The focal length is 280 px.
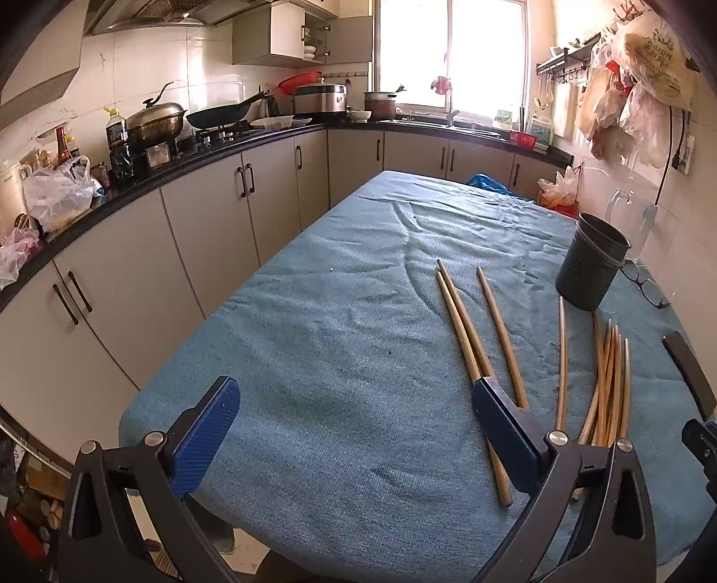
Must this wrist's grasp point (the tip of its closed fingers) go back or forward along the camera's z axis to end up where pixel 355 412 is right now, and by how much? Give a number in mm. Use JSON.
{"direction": "forward", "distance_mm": 42}

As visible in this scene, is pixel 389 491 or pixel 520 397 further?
pixel 520 397

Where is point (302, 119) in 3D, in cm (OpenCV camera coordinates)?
(-32.3, -106.9, 136.7)

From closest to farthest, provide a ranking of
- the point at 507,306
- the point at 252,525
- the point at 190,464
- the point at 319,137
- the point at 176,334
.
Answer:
the point at 190,464 < the point at 252,525 < the point at 507,306 < the point at 176,334 < the point at 319,137

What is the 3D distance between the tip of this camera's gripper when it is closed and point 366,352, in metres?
0.085

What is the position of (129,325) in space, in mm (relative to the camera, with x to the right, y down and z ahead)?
(-685, 80, 621)

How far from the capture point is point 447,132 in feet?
4.010

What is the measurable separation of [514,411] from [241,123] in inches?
58.60

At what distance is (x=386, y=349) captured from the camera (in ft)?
0.715

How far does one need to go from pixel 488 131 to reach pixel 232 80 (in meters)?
1.677

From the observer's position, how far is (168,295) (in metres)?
0.758

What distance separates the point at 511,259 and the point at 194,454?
1.281 ft

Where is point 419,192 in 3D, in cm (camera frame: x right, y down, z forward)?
(12.8, -21.6, 52.1)

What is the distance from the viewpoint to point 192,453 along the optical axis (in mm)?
63

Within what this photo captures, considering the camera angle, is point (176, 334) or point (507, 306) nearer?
point (507, 306)

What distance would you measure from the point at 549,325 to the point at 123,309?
950 mm

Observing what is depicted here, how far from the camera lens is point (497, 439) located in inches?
3.08

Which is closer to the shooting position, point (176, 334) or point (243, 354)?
point (243, 354)

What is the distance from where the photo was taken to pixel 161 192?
0.622 metres

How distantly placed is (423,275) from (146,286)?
803 mm

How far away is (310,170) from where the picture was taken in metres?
1.401

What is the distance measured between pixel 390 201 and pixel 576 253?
1.047ft

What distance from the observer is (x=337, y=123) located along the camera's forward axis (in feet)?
4.596

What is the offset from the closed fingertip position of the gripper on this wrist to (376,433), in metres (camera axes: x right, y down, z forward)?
(0.013, 0.051, 0.030)

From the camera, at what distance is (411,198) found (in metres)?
0.486

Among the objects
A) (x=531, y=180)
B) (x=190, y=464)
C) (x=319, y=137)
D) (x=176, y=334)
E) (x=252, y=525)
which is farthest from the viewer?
(x=319, y=137)

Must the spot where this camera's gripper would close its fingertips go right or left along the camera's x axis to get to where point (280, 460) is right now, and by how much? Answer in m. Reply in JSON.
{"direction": "left", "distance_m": 0.046}
